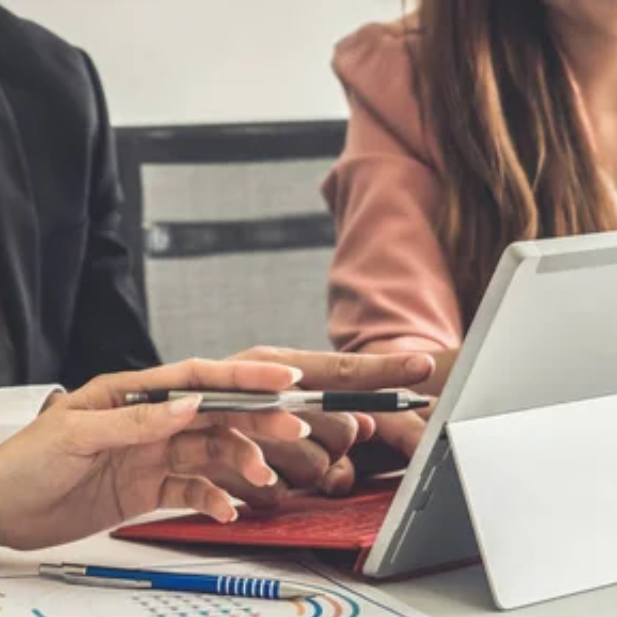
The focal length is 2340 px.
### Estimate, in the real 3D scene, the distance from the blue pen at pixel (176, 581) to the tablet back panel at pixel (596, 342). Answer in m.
0.241 m.

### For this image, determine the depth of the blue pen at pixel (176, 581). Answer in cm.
117.3 cm.

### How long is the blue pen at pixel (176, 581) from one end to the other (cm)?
13.8 cm.

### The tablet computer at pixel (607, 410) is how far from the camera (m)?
1.203 m.

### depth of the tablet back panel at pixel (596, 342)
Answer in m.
1.163 m.

